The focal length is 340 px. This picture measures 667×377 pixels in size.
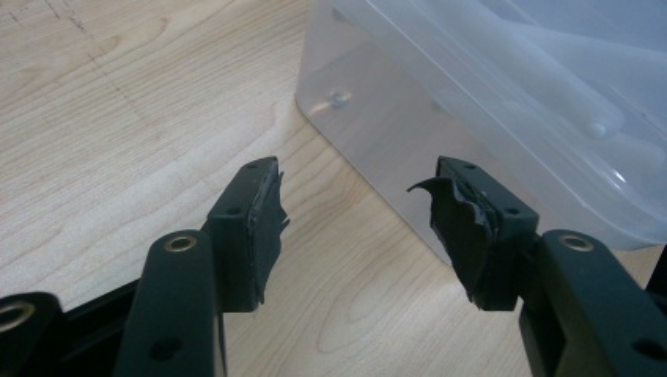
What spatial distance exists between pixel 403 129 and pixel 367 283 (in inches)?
3.40

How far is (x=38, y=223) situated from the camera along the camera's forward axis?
0.164 m

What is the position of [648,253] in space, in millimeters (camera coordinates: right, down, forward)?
(229, 48, 245)

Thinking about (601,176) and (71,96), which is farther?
(71,96)

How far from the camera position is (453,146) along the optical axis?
0.475ft

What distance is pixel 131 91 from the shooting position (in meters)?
0.202

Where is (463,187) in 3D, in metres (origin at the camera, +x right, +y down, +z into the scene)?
(0.036, 0.000, 0.093)

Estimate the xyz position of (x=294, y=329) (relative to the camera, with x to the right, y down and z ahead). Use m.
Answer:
(-0.019, 0.071, 0.171)

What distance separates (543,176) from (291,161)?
0.439 ft

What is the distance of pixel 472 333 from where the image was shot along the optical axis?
0.191 meters

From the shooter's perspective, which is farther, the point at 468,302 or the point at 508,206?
the point at 468,302

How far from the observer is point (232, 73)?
0.224 m

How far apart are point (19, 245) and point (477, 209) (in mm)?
198

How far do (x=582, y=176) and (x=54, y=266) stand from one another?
8.75 inches

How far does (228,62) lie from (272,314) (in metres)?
0.163

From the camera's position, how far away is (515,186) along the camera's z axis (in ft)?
0.423

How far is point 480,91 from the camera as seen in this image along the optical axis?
0.394ft

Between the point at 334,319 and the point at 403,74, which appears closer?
the point at 403,74

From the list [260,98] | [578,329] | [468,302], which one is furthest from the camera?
[260,98]

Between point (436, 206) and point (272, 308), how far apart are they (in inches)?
4.21

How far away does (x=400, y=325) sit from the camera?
0.184 meters

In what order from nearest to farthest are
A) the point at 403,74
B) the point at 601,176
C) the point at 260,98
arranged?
the point at 601,176, the point at 403,74, the point at 260,98

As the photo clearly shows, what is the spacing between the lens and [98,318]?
0.065 m
